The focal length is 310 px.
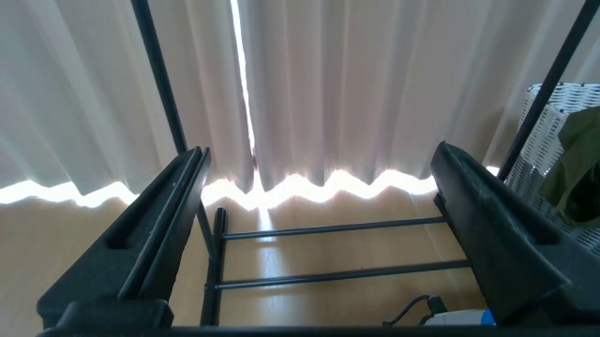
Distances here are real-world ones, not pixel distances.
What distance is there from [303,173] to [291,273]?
36.4 centimetres

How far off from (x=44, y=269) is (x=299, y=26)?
3.293 feet

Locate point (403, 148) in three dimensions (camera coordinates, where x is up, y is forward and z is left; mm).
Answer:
(58, 1061, -361)

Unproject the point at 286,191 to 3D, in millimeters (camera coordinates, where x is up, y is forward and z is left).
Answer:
(-94, 1111, 43)

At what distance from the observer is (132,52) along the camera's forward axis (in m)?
0.77

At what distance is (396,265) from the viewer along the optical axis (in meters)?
0.88

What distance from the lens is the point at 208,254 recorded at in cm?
91.4

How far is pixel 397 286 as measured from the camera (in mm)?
832

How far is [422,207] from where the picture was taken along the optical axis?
105.0 cm

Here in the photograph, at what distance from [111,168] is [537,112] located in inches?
48.85

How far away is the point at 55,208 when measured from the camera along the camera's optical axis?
3.526 ft

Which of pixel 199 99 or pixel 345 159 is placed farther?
pixel 345 159

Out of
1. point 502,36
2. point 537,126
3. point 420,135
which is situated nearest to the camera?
point 537,126

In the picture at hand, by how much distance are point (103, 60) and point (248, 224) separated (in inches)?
24.22

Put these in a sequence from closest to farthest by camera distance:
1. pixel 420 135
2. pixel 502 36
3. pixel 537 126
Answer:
pixel 537 126, pixel 502 36, pixel 420 135

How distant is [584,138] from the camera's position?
0.54m

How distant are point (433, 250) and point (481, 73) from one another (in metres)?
0.54

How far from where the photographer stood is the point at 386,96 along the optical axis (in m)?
0.90

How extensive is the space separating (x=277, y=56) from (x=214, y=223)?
0.55 metres

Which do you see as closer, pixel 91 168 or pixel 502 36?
pixel 502 36

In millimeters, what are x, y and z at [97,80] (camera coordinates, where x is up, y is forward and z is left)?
(225, 812, 532)

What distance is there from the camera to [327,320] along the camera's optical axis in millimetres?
765

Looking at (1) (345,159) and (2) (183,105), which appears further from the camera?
(1) (345,159)
